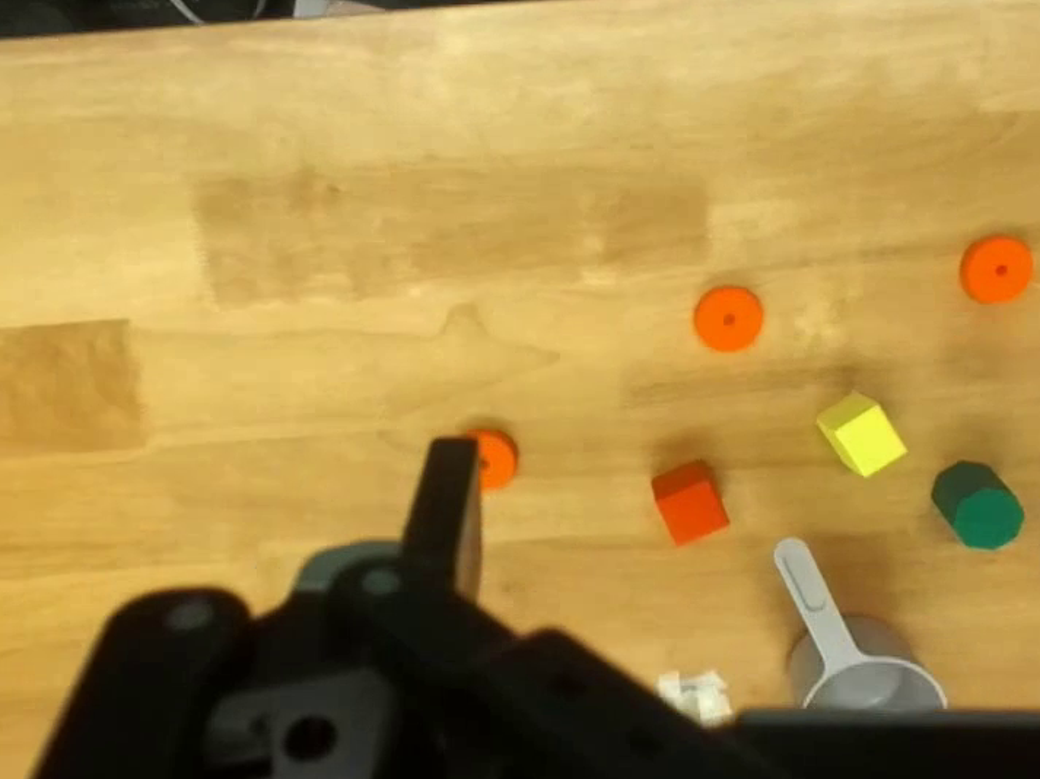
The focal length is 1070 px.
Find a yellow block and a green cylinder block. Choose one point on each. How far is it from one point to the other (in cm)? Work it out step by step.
Yellow block: at (855, 425), depth ≈ 57.9 cm
Green cylinder block: at (972, 495), depth ≈ 58.6 cm
Difference across the image ≈ 7.6 cm
Depth difference = 58.6 - 57.9 = 0.7 cm
Straight-line distance = √(difference across the image² + depth difference²) = √(7.6² + 0.7²) = 7.6 cm
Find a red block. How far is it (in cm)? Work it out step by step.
Pixel: (693, 512)
Opposite edges: (676, 469), (703, 535)
Size in pixels = √((703 - 676)² + (535 - 469)²) = 71 px
Actual size ≈ 3.9 cm
Distance from the camera = focal length · actual size / size in pixels = 1070 · 3.9 / 71 = 58.8 cm
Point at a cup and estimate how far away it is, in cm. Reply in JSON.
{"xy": [855, 670], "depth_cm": 63.6}
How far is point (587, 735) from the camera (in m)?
0.085
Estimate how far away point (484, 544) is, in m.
0.628
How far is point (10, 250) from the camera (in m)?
0.563
